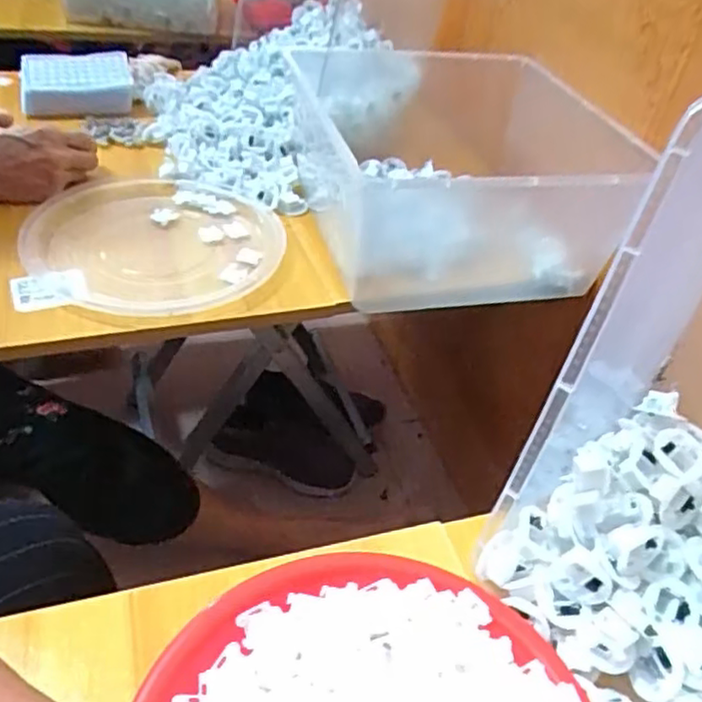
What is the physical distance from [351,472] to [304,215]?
0.497 meters

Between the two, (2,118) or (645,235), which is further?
(2,118)

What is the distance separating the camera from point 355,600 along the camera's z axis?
1.251 feet

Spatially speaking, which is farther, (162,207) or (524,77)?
(524,77)

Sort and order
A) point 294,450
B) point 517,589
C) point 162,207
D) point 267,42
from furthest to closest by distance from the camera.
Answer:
1. point 294,450
2. point 267,42
3. point 162,207
4. point 517,589

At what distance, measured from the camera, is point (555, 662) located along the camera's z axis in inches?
14.09

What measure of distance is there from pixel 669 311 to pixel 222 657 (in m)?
0.320

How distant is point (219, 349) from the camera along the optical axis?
4.149 feet

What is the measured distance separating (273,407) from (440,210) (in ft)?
1.606

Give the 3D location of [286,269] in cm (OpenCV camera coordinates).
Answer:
(-6.1, -7.8, 64.1)

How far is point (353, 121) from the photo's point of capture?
0.813 m

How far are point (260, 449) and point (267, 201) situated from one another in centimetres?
47.9

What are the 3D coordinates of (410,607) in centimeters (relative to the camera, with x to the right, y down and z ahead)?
(3.3, 14.4, 37.7)

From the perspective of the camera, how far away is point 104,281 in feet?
1.951

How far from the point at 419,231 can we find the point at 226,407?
43.0cm

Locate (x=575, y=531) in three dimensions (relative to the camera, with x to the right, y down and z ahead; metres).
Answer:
(0.128, 0.103, 0.384)

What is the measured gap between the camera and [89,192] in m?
0.681

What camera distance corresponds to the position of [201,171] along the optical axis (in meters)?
0.732

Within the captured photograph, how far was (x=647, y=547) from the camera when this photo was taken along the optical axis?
370 mm

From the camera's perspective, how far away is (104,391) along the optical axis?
1151 millimetres

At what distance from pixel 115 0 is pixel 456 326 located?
2.702ft

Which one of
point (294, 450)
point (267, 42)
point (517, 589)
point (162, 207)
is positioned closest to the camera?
point (517, 589)

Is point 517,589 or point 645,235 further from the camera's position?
point 517,589
